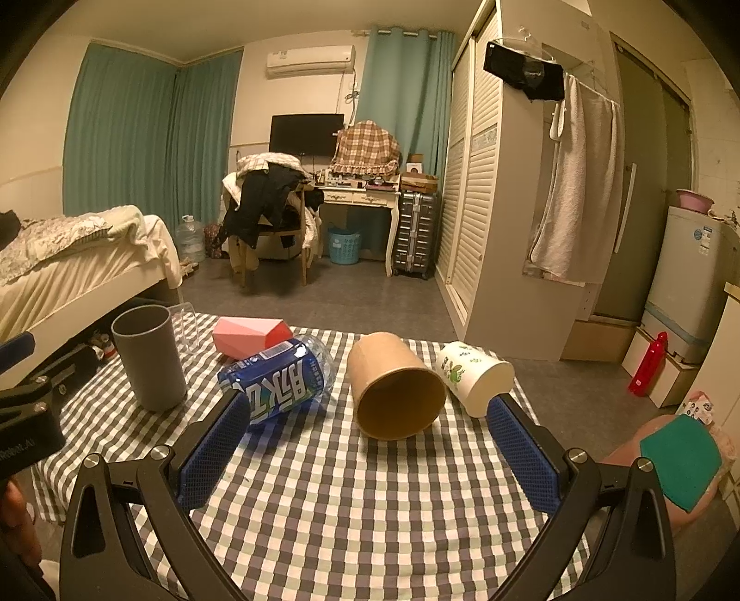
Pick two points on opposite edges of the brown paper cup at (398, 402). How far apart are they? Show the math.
True size ≈ 11.0 cm
Endpoints: (349, 354), (425, 428)
Size in pixels = √((425 - 349)² + (428 - 354)²) = 106 px
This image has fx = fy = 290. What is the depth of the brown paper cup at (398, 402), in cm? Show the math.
Depth = focal length · true size / size in pixels = 290 · 11.0 / 106 = 30.1 cm
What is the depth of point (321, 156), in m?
2.402
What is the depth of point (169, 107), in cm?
214.8
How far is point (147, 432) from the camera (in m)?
0.205
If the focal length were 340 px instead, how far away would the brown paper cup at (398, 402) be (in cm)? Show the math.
Depth = focal length · true size / size in pixels = 340 · 11.0 / 106 = 35.3 cm
